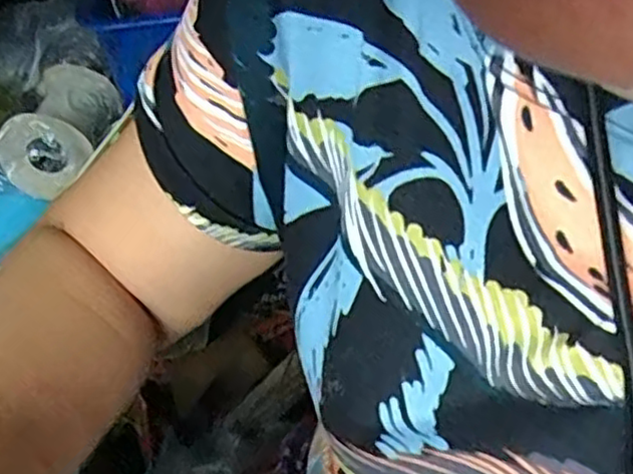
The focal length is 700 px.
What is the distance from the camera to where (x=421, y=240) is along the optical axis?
0.749ft

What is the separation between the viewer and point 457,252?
0.222 metres

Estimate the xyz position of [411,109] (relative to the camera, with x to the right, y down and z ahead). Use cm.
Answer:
(3.0, -4.0, 21.9)

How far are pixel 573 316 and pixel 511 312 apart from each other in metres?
0.022

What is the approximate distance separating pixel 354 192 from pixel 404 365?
61 mm

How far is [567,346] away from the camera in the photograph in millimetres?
194

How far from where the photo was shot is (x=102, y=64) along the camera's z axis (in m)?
0.699

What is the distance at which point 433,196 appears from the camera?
0.222 metres

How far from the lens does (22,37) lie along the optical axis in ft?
2.559

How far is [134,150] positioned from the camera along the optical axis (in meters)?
0.335

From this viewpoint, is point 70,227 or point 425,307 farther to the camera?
point 70,227

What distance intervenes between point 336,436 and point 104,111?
0.519 m

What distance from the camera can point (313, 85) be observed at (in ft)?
0.767

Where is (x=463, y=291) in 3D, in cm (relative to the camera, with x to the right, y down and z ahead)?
(4.7, 1.7, 22.3)

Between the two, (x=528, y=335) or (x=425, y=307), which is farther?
(x=425, y=307)

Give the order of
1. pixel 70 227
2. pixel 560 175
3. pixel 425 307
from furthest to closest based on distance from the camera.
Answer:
pixel 70 227, pixel 425 307, pixel 560 175

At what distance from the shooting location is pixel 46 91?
0.696 metres

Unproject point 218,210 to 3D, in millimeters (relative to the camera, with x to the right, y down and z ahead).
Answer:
(-41, -11, 292)

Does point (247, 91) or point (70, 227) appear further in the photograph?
point (70, 227)

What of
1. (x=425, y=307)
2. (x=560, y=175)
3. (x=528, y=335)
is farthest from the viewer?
(x=425, y=307)

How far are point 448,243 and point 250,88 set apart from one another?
0.088 m

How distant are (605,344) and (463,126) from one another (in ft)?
0.238

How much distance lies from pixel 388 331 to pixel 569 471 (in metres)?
0.070
